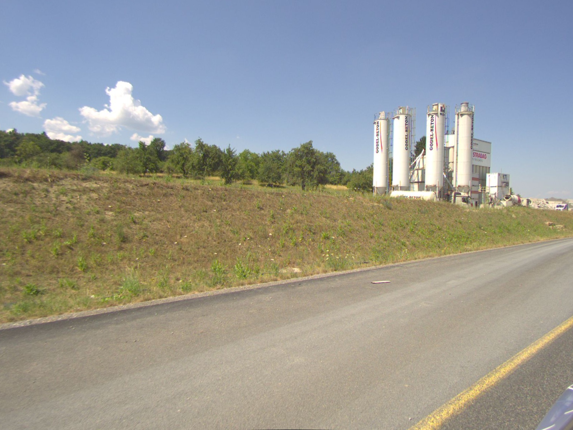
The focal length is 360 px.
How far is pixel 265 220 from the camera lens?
13.9 meters

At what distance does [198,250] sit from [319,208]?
24.2ft

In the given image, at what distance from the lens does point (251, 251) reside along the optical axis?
37.4ft

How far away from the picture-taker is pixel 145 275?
889 cm

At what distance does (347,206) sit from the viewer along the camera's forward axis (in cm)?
1840

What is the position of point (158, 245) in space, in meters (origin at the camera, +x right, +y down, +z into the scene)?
(-3.71, 0.85, 10.44)

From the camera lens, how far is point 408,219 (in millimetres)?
19731

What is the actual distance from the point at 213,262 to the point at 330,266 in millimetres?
3370

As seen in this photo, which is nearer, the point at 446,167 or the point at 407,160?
the point at 407,160

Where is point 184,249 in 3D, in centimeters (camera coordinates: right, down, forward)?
(-300, 98, 1059)

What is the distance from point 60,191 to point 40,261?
122 inches

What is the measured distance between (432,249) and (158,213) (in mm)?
10754

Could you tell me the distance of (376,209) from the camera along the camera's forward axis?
64.2ft

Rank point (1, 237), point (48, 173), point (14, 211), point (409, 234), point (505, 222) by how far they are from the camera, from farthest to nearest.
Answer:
point (505, 222) → point (409, 234) → point (48, 173) → point (14, 211) → point (1, 237)

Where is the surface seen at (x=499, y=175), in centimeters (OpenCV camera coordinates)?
(4677, -848, 7716)

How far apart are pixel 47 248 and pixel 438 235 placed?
706 inches

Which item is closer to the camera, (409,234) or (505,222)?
(409,234)

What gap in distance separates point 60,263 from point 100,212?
99.9 inches

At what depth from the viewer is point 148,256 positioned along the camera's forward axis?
32.2 feet

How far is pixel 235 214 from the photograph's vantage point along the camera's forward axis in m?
13.5

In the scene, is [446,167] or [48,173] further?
[446,167]

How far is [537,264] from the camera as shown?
34.5ft

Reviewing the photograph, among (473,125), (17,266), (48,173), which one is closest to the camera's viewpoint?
(17,266)
